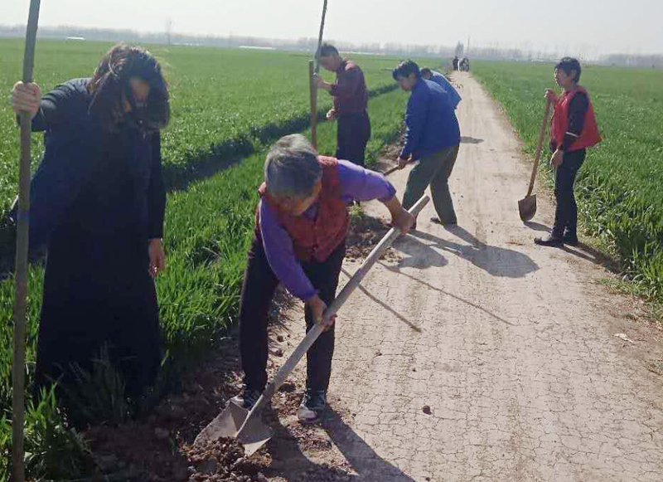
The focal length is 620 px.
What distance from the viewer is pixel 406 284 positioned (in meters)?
5.68

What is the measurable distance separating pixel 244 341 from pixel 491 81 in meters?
43.8

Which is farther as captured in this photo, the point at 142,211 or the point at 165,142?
the point at 165,142

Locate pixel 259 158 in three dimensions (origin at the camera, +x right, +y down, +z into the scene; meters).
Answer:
(-1.12, -1.30, 9.77)

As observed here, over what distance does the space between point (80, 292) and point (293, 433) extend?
4.39 feet

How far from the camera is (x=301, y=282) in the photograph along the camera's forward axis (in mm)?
2881

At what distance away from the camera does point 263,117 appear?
15.1 m

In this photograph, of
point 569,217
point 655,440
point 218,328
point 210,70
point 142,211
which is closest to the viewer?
point 142,211

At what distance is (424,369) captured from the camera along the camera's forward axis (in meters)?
4.11

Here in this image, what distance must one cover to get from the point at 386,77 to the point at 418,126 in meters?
36.4

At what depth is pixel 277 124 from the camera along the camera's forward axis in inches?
576

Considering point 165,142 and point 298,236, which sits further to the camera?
point 165,142

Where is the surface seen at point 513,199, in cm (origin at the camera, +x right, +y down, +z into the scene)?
(267, -61, 918)

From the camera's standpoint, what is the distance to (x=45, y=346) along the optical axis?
2922 millimetres

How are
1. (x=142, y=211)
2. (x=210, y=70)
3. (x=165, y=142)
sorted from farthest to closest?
1. (x=210, y=70)
2. (x=165, y=142)
3. (x=142, y=211)

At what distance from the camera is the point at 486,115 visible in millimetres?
22500

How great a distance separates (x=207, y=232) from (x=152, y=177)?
251 centimetres

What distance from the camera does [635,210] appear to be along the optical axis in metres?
6.91

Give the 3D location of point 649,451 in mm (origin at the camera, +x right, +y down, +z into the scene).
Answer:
(1687, 1118, 3314)

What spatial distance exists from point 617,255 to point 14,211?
567cm

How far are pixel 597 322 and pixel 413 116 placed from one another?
112 inches

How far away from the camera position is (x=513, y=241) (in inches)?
277

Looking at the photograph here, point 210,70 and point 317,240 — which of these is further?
point 210,70
